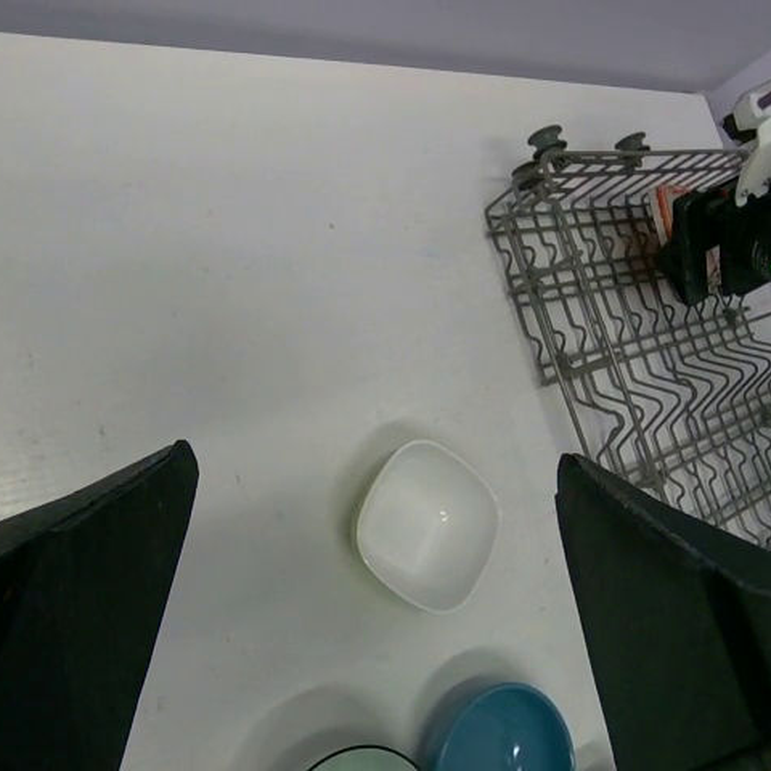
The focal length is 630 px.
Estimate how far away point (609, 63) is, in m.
0.69
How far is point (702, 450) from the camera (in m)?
0.64
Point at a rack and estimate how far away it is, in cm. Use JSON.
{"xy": [691, 402], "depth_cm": 65.1}
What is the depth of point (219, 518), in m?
0.39
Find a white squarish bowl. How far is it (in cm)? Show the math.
Location: (429, 524)
Endpoints: (387, 589), (469, 466)
Span in pixels = √((469 - 387)² + (589 - 466)²) = 148 px
Real span ≈ 10.1 cm
Distance from the camera = focal length × real span / span in pixels = 630 × 10.1 / 148 = 43.0 cm
